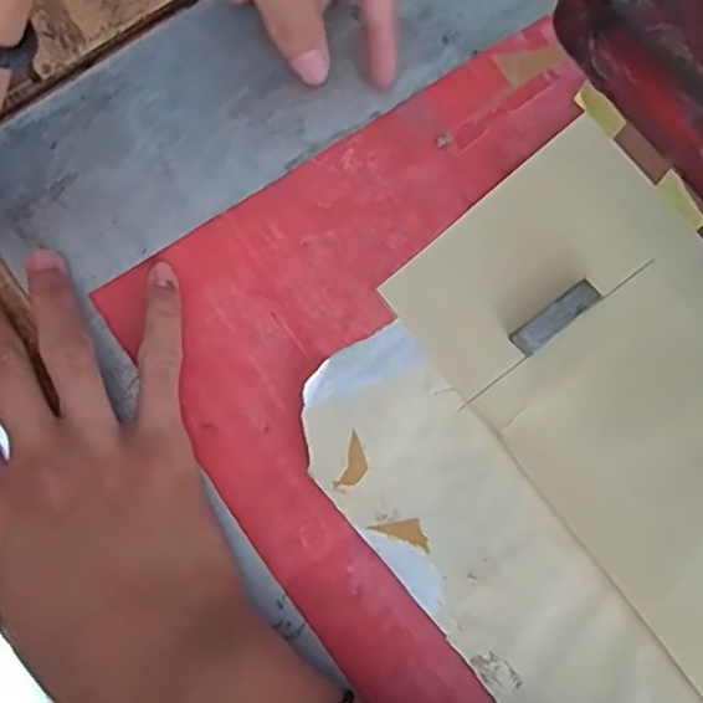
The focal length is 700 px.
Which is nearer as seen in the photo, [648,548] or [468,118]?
[648,548]

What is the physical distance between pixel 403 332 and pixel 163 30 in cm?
16.5

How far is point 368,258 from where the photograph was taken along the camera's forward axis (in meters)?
0.27

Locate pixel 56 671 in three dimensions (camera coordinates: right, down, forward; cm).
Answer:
(-8.9, 9.7, 21.1)

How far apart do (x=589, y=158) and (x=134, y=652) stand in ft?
0.79

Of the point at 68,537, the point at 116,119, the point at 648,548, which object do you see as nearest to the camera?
the point at 68,537

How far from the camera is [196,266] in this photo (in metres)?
0.27

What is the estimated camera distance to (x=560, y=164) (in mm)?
277

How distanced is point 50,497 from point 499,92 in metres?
0.23

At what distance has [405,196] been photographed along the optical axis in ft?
0.90

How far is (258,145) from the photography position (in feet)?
0.92

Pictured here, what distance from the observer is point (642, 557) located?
0.816ft

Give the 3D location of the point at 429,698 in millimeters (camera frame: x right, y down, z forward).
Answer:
(27, 119, 239)

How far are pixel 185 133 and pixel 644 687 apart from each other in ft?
0.87

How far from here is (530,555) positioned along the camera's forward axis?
24.7 centimetres

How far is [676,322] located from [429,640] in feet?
0.49

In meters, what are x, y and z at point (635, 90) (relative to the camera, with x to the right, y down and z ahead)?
(0.084, -0.077, 0.205)

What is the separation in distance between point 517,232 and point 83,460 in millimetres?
179

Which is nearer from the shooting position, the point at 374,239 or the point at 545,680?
the point at 545,680

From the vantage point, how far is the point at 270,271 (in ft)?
0.88

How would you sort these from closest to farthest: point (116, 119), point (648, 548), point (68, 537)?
point (68, 537), point (648, 548), point (116, 119)

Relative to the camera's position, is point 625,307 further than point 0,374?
Yes

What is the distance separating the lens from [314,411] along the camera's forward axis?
0.25m
